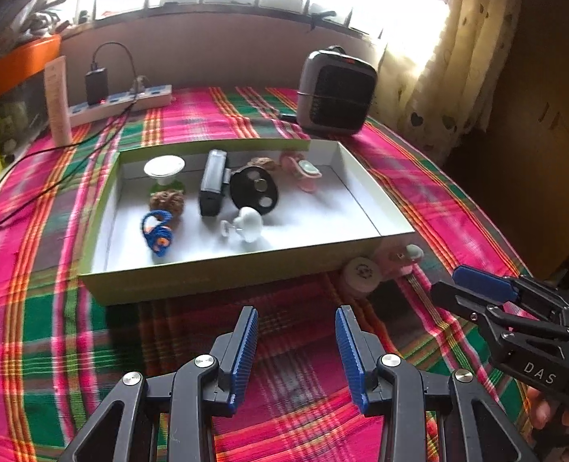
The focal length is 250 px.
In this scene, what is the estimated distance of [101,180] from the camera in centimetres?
21.4

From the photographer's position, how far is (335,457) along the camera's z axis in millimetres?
94

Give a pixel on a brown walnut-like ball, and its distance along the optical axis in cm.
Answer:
(167, 198), 17.5 cm

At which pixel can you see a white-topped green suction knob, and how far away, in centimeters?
[164, 169], 18.8 centimeters

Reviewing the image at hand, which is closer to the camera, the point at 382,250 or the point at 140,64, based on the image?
the point at 382,250

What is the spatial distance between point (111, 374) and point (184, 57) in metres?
0.640

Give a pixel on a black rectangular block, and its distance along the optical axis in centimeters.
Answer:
(212, 183), 19.2 centimeters

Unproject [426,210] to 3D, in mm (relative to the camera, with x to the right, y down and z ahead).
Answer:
(181, -29, 282)

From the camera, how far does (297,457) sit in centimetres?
9.2

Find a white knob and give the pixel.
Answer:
(248,225)

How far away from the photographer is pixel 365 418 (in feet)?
0.367

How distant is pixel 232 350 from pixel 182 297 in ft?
0.272

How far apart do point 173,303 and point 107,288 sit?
46 mm

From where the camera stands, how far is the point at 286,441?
0.099 metres

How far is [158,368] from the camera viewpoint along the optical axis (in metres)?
0.115

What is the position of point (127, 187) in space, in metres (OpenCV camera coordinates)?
(-0.156, -0.046, 0.210)

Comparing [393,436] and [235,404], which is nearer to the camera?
[393,436]

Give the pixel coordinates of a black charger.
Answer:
[96,86]

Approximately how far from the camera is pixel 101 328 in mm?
121

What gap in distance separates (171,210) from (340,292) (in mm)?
141

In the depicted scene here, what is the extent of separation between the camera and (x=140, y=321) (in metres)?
0.132

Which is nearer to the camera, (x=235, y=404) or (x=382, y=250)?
(x=235, y=404)
